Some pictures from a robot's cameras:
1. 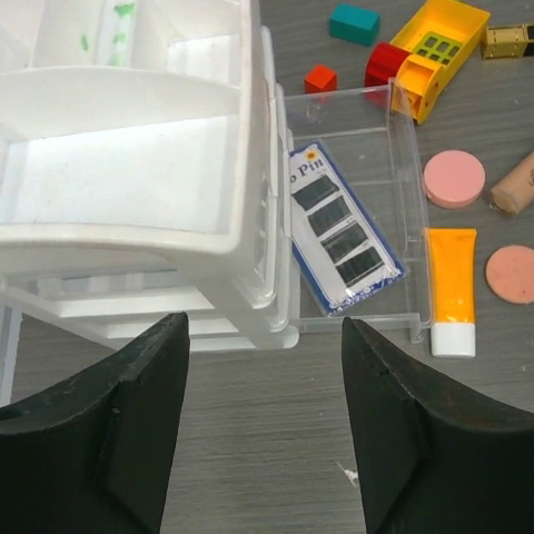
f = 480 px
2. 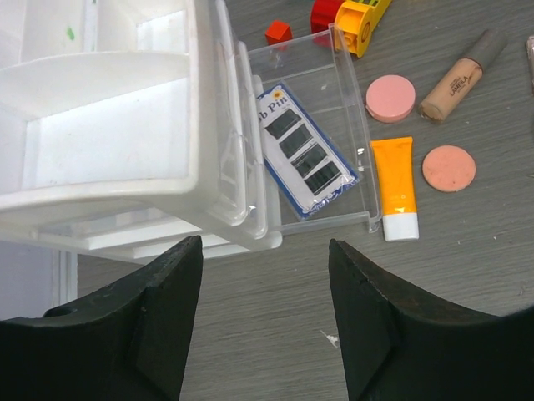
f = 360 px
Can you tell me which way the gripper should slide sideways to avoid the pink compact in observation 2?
Left
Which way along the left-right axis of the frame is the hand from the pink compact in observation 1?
Left
